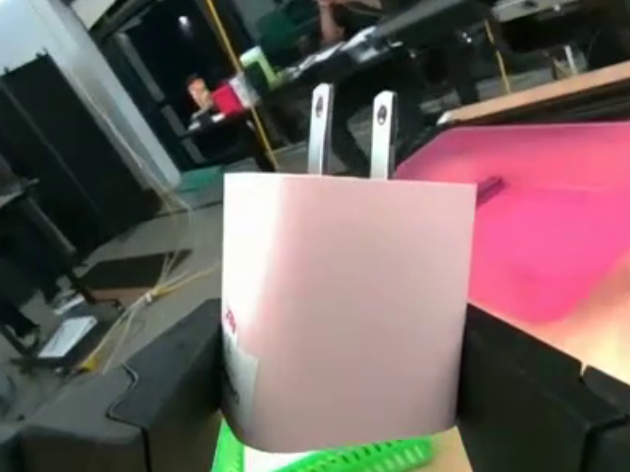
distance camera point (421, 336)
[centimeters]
8.8 cm.
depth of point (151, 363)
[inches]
2.9 in.
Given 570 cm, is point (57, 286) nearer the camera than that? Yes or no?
Yes.
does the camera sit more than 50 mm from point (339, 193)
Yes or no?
Yes.
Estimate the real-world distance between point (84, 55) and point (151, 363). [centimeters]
503.0 cm.
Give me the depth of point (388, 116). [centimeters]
10.8 cm.
